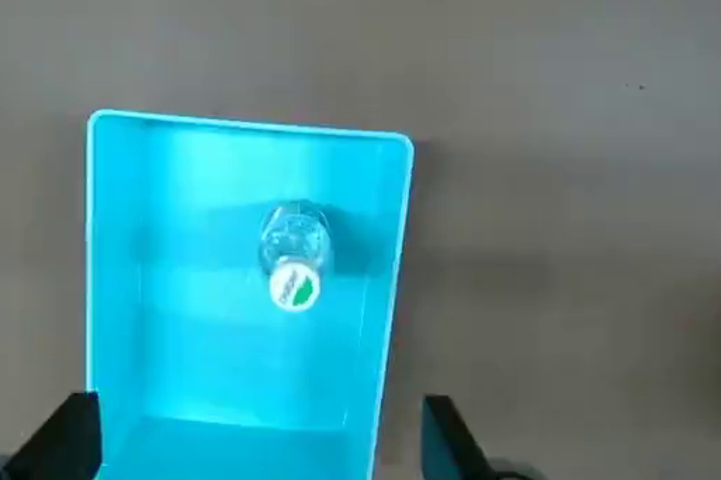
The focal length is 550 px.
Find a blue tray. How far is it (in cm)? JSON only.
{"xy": [236, 397], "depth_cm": 55.8}
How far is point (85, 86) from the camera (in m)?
0.499
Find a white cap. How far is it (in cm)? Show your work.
Pixel: (295, 285)
Edges: (295, 260), (295, 310)
Apparent size = 310 − 260 = 50 px
Physical size ≈ 3.2 cm
Depth = focal length × physical size ÷ apparent size = 550 × 3.2 ÷ 50 = 35.2 cm
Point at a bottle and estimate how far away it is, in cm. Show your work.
Pixel: (295, 240)
Edges: (260, 256), (330, 256)
Apparent size = 330 − 260 = 70 px
Physical size ≈ 5.3 cm
Depth = focal length × physical size ÷ apparent size = 550 × 5.3 ÷ 70 = 41.6 cm
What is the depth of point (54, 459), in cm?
11.4
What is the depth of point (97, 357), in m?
0.454
